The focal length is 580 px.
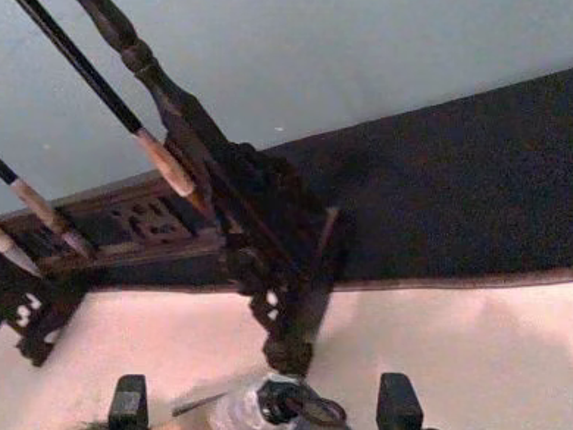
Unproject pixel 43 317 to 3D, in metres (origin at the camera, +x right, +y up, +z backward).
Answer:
(-0.196, -0.083, -0.450)

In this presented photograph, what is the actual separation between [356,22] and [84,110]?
0.971ft

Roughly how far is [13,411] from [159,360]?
0.146m

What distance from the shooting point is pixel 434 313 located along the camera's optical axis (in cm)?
27.2

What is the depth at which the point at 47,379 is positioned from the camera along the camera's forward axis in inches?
16.72

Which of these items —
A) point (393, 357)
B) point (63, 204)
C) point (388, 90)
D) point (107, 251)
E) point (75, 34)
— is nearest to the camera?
point (393, 357)

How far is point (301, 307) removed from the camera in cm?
29.6

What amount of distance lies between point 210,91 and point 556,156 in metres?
0.269

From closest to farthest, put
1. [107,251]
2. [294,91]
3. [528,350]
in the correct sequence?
[528,350], [107,251], [294,91]

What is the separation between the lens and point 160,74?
240 millimetres

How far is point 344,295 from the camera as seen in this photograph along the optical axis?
313 mm

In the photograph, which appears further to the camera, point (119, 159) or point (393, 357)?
point (119, 159)

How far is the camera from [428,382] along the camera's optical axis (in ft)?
0.818

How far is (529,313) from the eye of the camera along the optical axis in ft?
0.801

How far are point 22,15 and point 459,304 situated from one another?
1.398ft

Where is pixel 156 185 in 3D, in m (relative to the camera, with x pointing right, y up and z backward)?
(-0.067, 0.015, -0.293)

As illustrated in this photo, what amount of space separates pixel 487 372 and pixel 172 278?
0.252 m

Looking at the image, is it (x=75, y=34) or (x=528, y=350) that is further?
(x=75, y=34)

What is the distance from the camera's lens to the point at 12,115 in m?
0.598

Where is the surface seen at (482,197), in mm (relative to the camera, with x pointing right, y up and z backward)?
(101, 9, -310)

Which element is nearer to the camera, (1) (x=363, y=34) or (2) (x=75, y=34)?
(1) (x=363, y=34)

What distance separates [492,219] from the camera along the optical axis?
29.6cm

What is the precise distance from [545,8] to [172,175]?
8.97 inches
